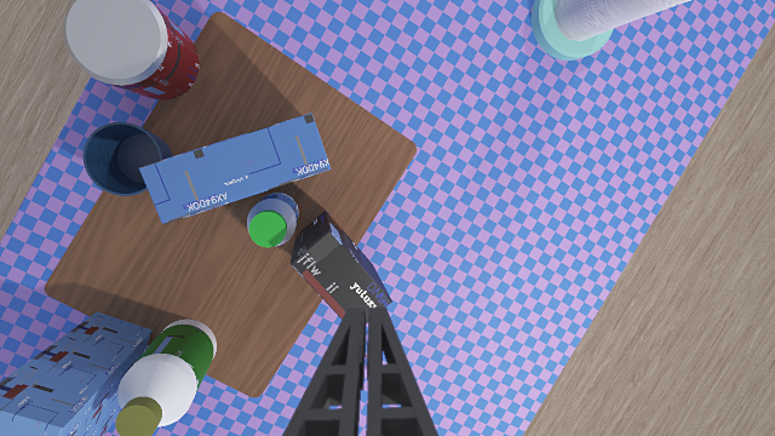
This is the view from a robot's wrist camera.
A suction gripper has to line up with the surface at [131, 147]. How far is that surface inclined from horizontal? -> About 0 degrees
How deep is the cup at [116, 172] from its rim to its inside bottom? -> About 2 inches
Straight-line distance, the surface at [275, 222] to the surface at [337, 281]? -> About 3 inches
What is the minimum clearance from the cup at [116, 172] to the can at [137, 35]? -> About 1 inch
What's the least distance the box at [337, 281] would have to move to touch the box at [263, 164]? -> About 2 inches
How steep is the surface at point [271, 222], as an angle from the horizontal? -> About 1 degree
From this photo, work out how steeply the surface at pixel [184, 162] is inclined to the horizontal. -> About 0 degrees
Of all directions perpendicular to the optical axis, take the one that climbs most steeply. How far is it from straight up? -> About 78 degrees
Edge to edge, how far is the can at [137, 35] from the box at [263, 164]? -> About 3 inches
